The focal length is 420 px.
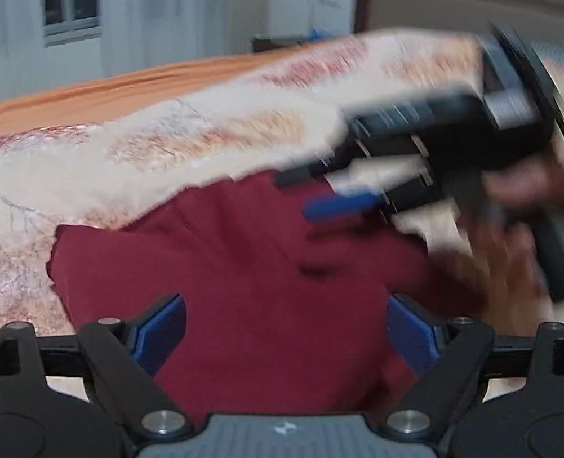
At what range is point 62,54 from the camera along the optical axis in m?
2.044

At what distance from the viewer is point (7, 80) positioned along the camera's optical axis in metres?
1.898

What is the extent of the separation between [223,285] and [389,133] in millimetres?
156

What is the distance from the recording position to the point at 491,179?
0.217m

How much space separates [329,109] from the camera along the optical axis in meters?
0.664

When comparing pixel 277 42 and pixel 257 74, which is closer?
pixel 257 74

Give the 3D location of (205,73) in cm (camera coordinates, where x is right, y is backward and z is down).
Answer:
(-25.0, -126.8, -49.9)

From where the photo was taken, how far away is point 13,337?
3.40 inches

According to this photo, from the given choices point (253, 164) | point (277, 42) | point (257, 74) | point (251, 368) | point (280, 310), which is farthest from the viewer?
point (277, 42)

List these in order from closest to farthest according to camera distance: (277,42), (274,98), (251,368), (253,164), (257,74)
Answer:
1. (251,368)
2. (253,164)
3. (274,98)
4. (257,74)
5. (277,42)

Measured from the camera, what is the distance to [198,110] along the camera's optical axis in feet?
2.114

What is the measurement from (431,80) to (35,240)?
726 millimetres

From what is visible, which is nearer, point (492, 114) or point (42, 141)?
point (492, 114)

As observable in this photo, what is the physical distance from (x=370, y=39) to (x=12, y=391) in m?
0.933

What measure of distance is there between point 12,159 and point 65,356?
1.564 ft

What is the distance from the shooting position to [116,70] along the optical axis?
2295mm

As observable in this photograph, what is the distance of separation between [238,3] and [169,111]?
2314 millimetres

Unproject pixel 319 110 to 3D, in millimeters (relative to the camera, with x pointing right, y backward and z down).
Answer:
(62, -665, -193)

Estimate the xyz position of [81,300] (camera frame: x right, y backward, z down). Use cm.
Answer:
(-14.5, -27.5, 5.4)

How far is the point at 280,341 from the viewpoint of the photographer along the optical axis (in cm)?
26.0

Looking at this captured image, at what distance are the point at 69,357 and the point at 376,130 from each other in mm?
188

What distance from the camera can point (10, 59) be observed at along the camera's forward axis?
185.9 centimetres

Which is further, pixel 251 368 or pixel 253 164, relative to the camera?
pixel 253 164
